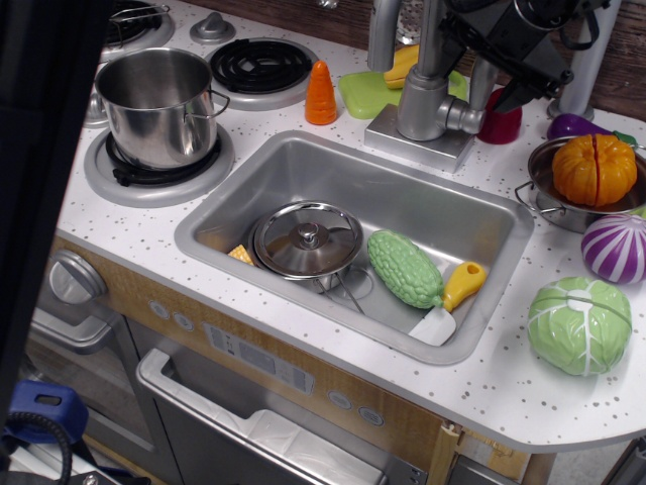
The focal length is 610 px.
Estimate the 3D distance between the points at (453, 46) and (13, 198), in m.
0.387
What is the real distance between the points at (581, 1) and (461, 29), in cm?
10.8
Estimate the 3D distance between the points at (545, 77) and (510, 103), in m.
0.042
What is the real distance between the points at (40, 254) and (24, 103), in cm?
4.6
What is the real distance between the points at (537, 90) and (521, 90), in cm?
1.3
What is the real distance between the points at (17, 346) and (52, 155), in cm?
6.4
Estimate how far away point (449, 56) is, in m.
0.486
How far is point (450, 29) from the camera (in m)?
0.472
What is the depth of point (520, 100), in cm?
48.6
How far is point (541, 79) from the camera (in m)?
0.463
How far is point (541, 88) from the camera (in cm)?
46.3
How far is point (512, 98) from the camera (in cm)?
49.0
